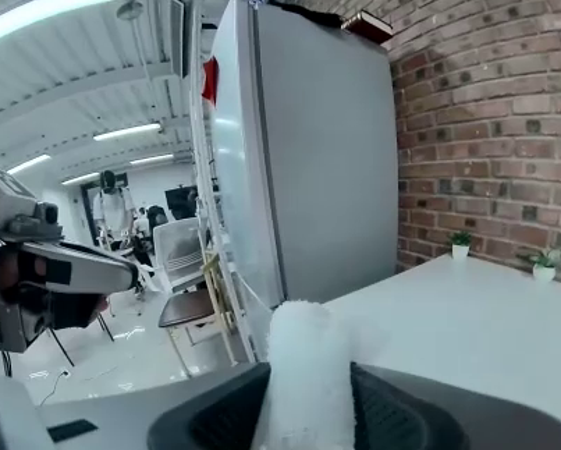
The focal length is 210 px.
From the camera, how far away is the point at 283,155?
51.2cm

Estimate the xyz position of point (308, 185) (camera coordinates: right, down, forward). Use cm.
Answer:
(7.1, -10.2, 54.8)

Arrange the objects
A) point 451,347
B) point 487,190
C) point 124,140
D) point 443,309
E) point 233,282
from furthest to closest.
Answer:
point 124,140 → point 233,282 → point 487,190 → point 443,309 → point 451,347

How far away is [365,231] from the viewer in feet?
2.13

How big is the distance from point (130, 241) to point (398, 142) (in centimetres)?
256.2

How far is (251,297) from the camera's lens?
2.350 feet

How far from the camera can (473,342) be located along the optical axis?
0.703ft

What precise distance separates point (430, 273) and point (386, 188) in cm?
32.8

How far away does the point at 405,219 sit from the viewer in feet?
2.47

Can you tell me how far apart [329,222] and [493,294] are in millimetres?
452

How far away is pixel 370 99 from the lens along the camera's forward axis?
23.97 inches

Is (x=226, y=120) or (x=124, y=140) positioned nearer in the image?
(x=226, y=120)

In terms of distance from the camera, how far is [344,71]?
1.835ft

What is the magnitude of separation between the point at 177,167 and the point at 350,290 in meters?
4.48

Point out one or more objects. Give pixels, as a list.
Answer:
- brick wall (553, 91)

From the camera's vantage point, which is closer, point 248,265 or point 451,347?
point 451,347

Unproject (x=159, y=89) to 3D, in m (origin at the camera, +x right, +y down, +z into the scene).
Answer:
(-1.896, -2.144, 2.943)

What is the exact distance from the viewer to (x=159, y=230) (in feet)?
4.71
